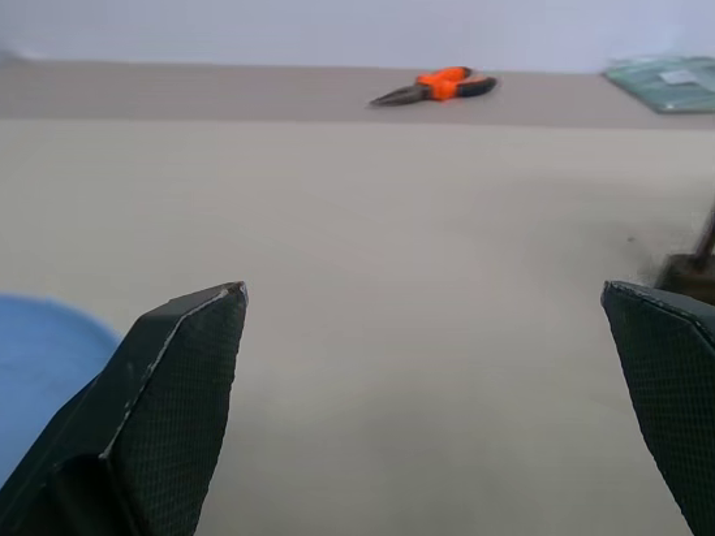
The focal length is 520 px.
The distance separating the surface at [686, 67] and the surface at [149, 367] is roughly 70.6 cm.
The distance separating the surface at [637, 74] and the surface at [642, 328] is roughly 62.5 cm.
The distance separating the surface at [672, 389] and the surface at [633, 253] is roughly 23.7 cm.
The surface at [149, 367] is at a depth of 6.7 cm.
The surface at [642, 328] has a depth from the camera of 8.6 cm.
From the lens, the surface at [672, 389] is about 7.6 cm away.
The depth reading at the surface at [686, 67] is 57.8 cm.
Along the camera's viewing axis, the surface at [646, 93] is 54.6 cm out.
